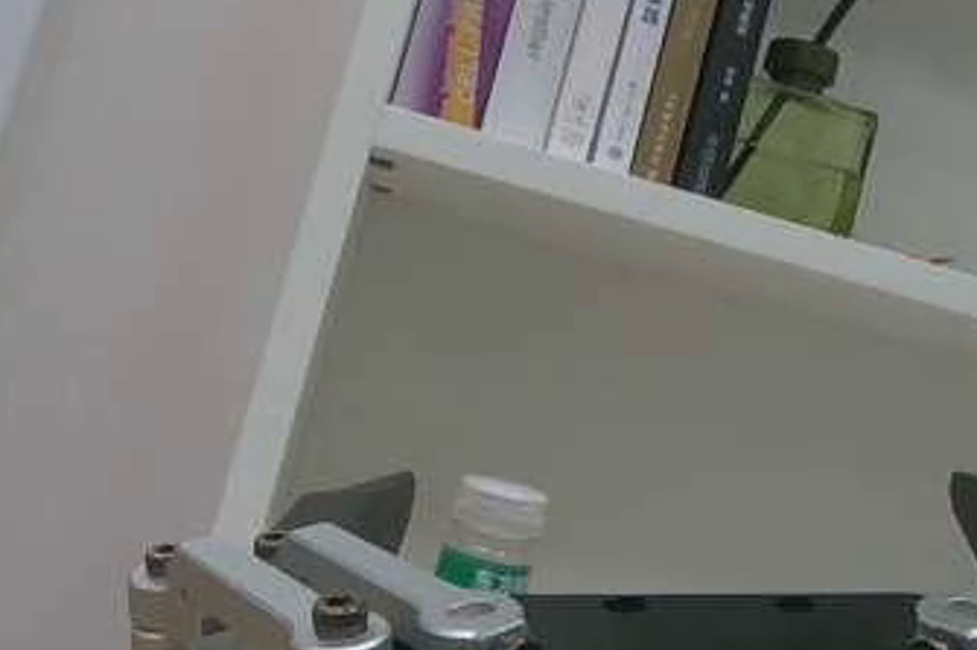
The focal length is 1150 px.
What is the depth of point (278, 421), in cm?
45.1
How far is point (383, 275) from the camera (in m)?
0.696
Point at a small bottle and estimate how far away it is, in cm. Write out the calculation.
Position in the image: (494, 534)
Endpoints: (453, 525), (532, 546)
Size in pixels = sqrt((532 - 453)^2 + (546 - 525)^2) = 82 px
True size: about 3.5 cm
Depth = focal length * true size / size in pixels = 1150 * 3.5 / 82 = 49.1 cm
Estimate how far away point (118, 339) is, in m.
0.676
